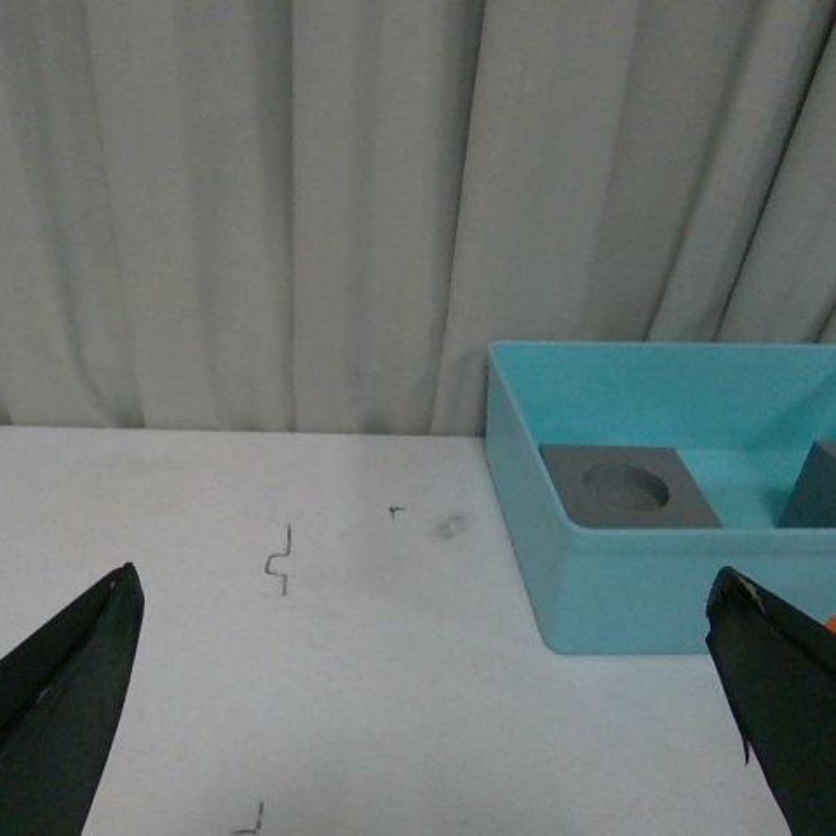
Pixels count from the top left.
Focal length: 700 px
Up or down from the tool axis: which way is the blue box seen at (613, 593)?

down

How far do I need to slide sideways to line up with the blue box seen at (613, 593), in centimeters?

right by 13.8 centimeters

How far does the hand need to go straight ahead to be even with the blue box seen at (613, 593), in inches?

roughly 8.2 inches

